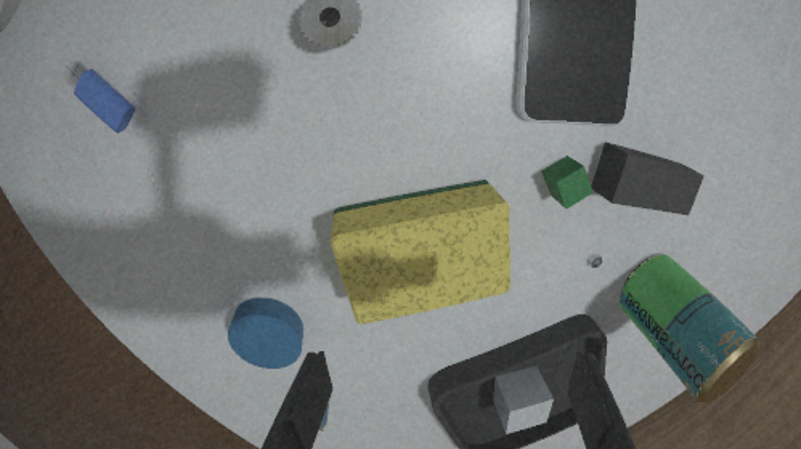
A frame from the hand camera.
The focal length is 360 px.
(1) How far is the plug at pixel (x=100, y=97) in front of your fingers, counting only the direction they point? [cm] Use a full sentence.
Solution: Projected onto the approach axis, the distance from the fingertips to the plug at pixel (x=100, y=97) comes to 4.8 cm.
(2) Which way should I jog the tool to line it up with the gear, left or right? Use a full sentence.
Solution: Compared with the jaws, the gear is off to the left.
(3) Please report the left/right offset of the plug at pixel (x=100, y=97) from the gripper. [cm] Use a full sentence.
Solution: The horizontal offset in the image from the tool tip to the plug at pixel (x=100, y=97) is 18.8 cm left.
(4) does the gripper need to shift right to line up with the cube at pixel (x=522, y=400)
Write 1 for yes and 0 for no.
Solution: 1
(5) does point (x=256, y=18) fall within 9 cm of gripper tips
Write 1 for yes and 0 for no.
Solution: 0
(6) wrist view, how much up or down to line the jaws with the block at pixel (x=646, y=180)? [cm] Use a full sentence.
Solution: The gripper's vertical error to the block at pixel (x=646, y=180), expressed in its own frame, is 4.3 cm up.
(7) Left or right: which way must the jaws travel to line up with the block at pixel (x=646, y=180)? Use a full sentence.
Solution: To bring the tool in line with the block at pixel (x=646, y=180), nudge it right.
